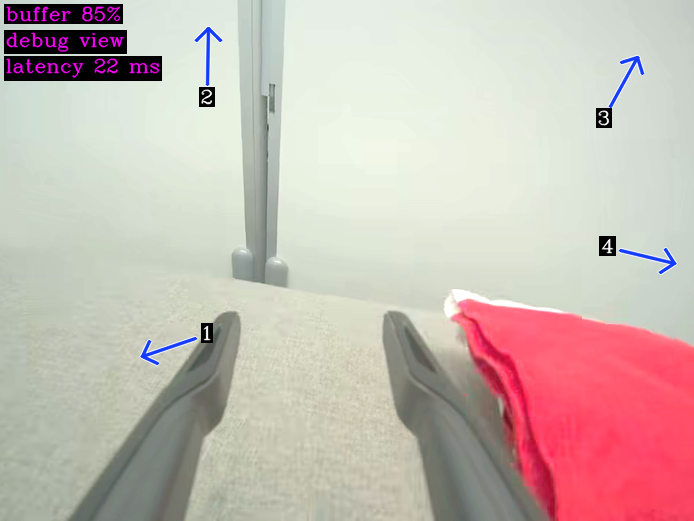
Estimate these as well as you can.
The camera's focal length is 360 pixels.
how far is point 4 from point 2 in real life 736 mm
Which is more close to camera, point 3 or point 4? point 3
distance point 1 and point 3 599 mm
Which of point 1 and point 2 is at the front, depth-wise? point 1
